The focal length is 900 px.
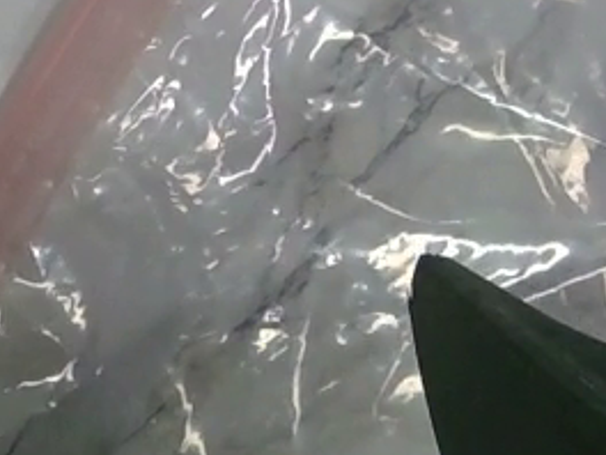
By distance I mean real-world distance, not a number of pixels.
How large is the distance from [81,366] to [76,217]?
0.028 m

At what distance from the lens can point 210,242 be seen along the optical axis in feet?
0.599

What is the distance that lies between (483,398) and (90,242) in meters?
0.082

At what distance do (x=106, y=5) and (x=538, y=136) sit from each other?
11.6cm

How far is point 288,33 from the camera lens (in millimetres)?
193

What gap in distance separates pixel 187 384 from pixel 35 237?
0.140ft

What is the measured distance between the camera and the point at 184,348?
0.588 feet

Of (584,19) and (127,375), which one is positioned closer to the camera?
(127,375)

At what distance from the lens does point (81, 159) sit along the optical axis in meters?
0.168

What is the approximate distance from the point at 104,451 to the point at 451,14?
127 mm

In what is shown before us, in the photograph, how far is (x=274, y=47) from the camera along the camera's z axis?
0.191 metres

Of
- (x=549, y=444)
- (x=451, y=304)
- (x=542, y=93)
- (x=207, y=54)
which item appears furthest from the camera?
(x=542, y=93)

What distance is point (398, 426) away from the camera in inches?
8.19

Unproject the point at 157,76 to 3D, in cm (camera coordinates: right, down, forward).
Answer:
(-2.9, -3.0, 17.6)

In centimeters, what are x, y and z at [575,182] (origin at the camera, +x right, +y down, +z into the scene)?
(6.8, -1.2, 23.9)

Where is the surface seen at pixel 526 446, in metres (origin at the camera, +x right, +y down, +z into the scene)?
(0.024, 0.024, 0.104)

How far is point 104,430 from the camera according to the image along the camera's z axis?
0.170 m

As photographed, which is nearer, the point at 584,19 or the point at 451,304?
the point at 451,304

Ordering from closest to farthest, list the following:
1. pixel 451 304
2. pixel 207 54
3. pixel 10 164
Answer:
pixel 451 304 < pixel 10 164 < pixel 207 54

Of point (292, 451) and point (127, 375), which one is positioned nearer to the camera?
point (127, 375)

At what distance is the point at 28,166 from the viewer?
0.162m

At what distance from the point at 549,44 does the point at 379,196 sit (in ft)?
0.218

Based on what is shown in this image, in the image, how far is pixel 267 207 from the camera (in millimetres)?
190
